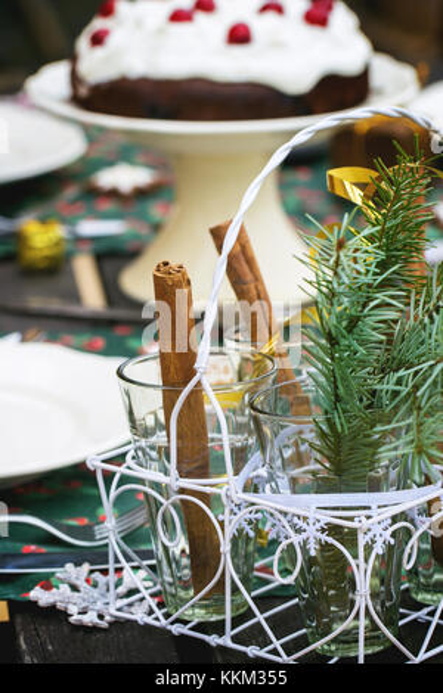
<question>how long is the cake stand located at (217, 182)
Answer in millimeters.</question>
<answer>280</answer>
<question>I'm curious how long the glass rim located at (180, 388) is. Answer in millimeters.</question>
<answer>70</answer>
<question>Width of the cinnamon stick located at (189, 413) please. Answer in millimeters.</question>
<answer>17</answer>
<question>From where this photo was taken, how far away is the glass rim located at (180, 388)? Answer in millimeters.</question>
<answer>651</answer>
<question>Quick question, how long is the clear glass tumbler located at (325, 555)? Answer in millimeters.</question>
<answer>119</answer>
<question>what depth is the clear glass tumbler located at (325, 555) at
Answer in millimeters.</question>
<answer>645</answer>
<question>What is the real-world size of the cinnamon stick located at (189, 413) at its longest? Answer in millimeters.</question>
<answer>143</answer>
